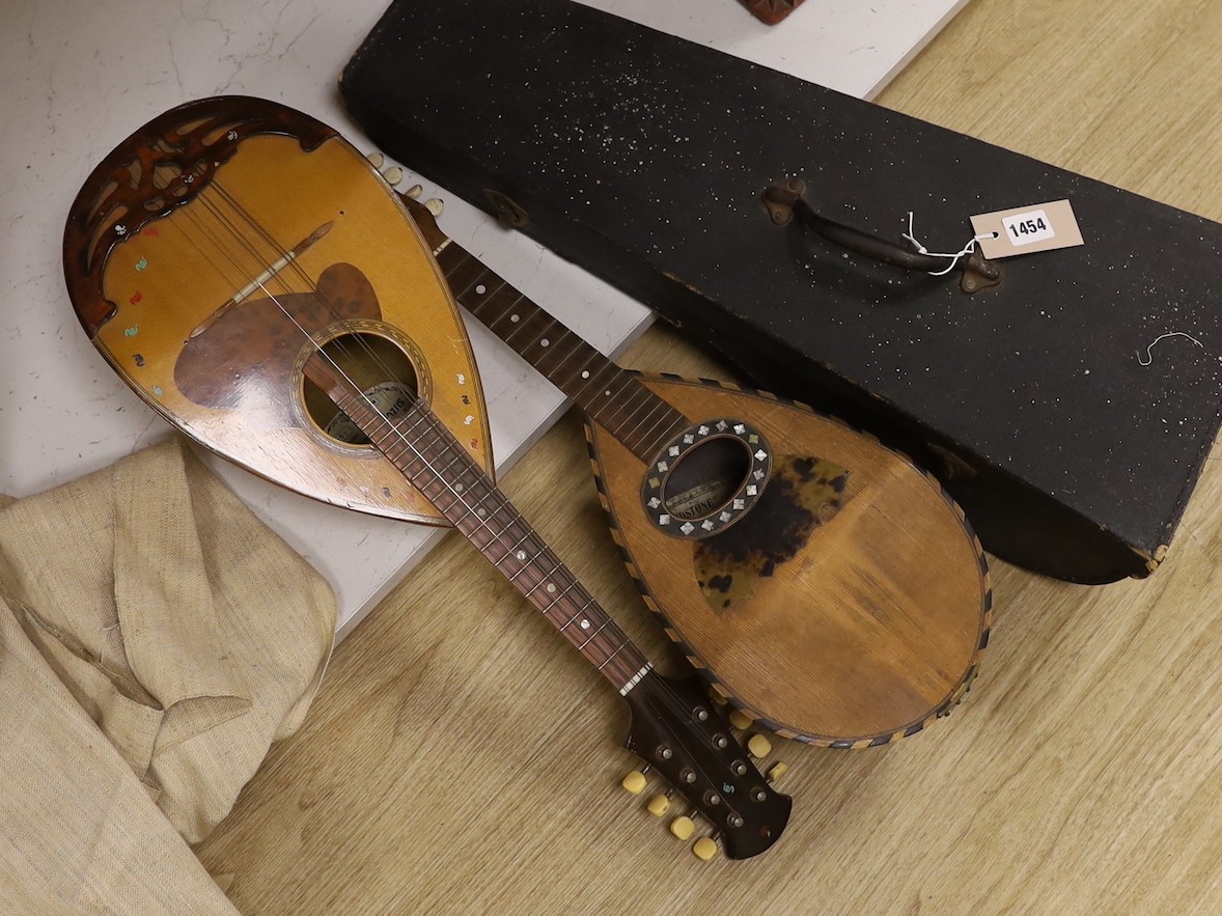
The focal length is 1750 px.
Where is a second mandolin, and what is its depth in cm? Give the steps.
Pixel: (766, 535)
Edges: (413, 207), (960, 697)
Size in the image = √((960 − 413)² + (697 − 207)²) = 734 px
True size ≈ 48.3 cm
Distance from the camera = focal length × true size / size in the image = 1750 × 48.3 / 734 = 115.2 cm
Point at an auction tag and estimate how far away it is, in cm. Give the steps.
Pixel: (1027, 229)
Edges: (976, 234), (1077, 224)
Size in the image = √((1077 − 976)² + (234 − 224)²) = 101 px
True size ≈ 6.8 cm
Distance from the camera = focal length × true size / size in the image = 1750 × 6.8 / 101 = 117.8 cm
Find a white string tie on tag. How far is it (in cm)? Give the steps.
Pixel: (947, 255)
Edges: (905, 238), (995, 239)
Size in the image = √((995 − 905)² + (239 − 238)²) = 90 px
True size ≈ 6.1 cm
Distance from the camera = focal length × true size / size in the image = 1750 × 6.1 / 90 = 118.6 cm
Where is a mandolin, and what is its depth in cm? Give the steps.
Pixel: (345, 378)
Edges: (125, 140), (778, 836)
Size in the image = √((778 − 125)² + (836 − 140)²) = 954 px
True size ≈ 63.3 cm
Distance from the camera = focal length × true size / size in the image = 1750 × 63.3 / 954 = 116.1 cm
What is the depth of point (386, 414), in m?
1.172
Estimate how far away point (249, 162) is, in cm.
118.6
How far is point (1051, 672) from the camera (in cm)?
123.8
